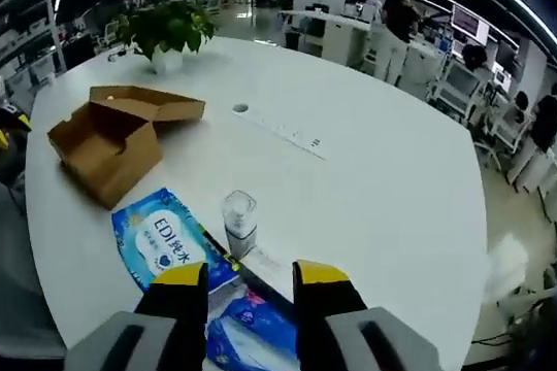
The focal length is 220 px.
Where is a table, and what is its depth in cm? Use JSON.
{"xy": [383, 193], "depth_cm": 34.6}
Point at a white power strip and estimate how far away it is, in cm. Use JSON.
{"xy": [282, 132], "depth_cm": 46.5}
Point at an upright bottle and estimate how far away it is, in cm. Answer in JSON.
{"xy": [239, 220], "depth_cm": 19.9}
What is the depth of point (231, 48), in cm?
94.7
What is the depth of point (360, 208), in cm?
32.7
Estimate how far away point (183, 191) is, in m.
0.36
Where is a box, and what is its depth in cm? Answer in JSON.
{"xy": [112, 146], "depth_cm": 44.1}
